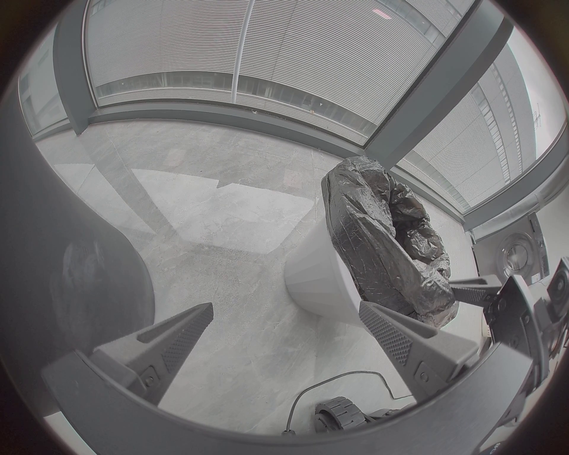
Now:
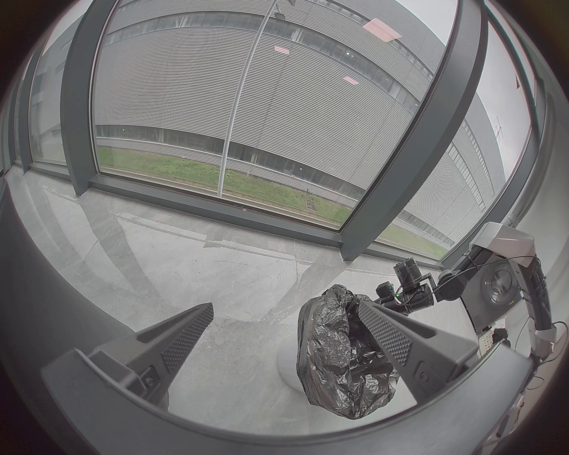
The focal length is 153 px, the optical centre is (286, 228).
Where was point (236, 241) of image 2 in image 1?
[245, 144]
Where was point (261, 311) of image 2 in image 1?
[270, 213]
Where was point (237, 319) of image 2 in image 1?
[241, 220]
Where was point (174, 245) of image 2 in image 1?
[175, 149]
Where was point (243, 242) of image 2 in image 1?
[252, 145]
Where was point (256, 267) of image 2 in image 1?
[266, 168]
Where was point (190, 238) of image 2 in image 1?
[192, 141]
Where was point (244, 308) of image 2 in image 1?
[251, 209]
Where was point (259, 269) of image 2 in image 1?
[270, 170]
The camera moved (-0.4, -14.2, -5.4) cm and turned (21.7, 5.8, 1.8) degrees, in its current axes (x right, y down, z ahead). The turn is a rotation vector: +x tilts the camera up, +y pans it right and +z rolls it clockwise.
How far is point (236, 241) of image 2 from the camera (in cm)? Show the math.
Match in image 1: (245, 144)
Lens distortion: too large to triangulate
Depth by eye ≈ 57.9 cm
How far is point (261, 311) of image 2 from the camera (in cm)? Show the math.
Match in image 1: (270, 213)
Lens distortion: too large to triangulate
Depth by eye ≈ 43.0 cm
